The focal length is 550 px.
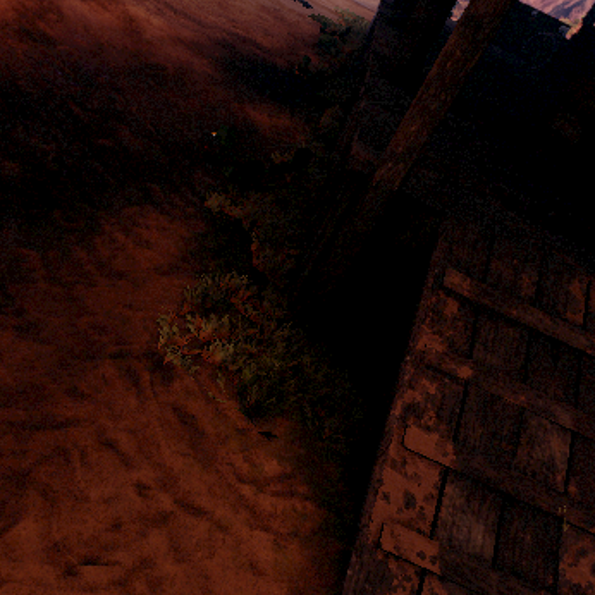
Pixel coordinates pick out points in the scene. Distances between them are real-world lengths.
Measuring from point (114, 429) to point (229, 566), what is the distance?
0.76m

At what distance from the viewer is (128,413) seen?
7.64 feet

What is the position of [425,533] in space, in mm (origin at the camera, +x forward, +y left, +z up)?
(2141, -491, -935)

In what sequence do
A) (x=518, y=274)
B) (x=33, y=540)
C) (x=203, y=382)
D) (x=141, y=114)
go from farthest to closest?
(x=141, y=114)
(x=518, y=274)
(x=203, y=382)
(x=33, y=540)

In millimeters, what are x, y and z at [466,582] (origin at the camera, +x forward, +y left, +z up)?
(2077, -633, -1090)

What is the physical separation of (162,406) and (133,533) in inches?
26.6

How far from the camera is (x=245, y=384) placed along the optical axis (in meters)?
2.83

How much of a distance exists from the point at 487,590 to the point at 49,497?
5.56ft

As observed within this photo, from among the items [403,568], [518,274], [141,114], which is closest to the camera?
[403,568]

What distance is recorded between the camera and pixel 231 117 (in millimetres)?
6083

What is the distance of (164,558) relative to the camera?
185 cm

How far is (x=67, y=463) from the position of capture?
2.00m

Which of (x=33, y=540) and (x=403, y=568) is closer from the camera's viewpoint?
(x=33, y=540)

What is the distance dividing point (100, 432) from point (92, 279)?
108 cm

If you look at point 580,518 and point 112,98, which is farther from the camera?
point 112,98

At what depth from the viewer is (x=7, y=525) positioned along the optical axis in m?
1.69

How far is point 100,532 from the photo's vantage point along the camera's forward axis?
1827mm

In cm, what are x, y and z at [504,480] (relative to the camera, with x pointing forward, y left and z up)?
(238, -85, -78)

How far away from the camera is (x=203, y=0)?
10518 millimetres

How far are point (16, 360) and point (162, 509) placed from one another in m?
0.96

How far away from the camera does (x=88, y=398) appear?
7.58 ft

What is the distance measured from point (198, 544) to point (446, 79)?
2202 millimetres
